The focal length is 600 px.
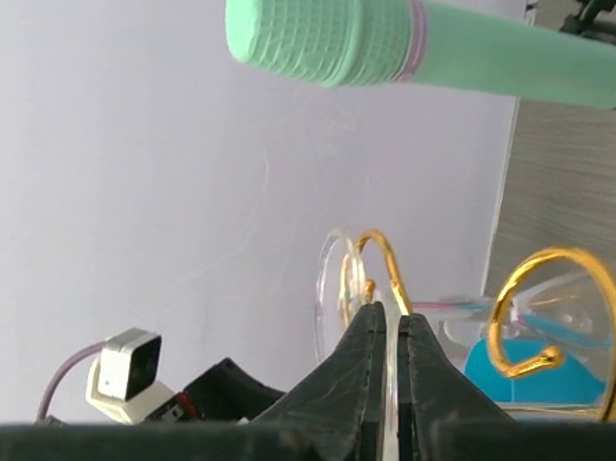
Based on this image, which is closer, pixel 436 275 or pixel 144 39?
pixel 144 39

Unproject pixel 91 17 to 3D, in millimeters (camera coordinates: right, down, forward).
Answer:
(-229, -231, 696)

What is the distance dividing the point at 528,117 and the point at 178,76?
42.1cm

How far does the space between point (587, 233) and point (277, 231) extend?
382mm

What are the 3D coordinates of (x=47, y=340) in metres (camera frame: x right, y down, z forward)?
(-0.301, 0.130, 0.752)

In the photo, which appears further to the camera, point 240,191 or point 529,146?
point 240,191

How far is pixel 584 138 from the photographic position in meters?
0.602

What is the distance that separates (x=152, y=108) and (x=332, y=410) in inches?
27.17

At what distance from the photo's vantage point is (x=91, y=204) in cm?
73.3

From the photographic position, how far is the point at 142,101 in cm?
72.3

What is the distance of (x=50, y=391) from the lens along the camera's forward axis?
0.750 meters

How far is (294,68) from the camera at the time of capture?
218 mm

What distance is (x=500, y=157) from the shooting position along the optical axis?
76.9 centimetres

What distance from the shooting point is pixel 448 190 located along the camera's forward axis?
81.8 cm

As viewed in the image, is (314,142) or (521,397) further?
(314,142)

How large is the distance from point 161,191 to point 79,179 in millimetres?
88

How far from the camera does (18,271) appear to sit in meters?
0.732
